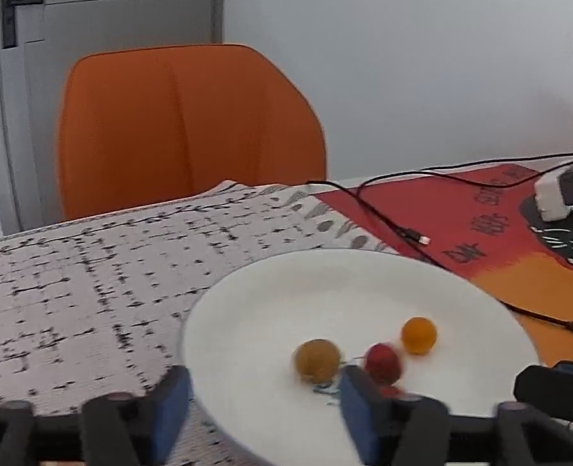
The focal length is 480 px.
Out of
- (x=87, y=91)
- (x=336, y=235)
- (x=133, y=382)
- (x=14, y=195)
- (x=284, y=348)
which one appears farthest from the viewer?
(x=14, y=195)

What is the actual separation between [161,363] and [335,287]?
13.0cm

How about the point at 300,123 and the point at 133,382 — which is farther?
the point at 300,123

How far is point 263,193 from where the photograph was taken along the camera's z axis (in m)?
0.545

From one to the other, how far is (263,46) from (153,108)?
0.852m

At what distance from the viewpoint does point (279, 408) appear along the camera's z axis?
24.6 centimetres

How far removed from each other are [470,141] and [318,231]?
0.592 m

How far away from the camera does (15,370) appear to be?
0.832 feet

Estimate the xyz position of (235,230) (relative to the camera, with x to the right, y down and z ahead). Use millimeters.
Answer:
(-47, -3, 439)

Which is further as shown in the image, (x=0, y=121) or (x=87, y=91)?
(x=0, y=121)

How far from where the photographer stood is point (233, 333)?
277 millimetres

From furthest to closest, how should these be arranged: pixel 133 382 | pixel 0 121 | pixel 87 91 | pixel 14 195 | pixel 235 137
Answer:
pixel 14 195 → pixel 0 121 → pixel 235 137 → pixel 87 91 → pixel 133 382

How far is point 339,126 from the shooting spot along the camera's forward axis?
4.073 feet

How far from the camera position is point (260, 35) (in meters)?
1.462

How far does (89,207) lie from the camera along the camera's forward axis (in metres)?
0.607

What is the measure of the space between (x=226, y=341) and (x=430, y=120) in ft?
2.790

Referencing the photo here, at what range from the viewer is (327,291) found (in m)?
0.329

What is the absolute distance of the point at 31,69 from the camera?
1340mm

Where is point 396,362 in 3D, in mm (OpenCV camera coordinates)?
(63, 73, 259)

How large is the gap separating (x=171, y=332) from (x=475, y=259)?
0.299m

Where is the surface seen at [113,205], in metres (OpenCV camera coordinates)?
(-0.244, -0.042, 0.643)

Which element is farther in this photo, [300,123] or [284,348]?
[300,123]

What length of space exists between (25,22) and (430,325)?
5.058 ft
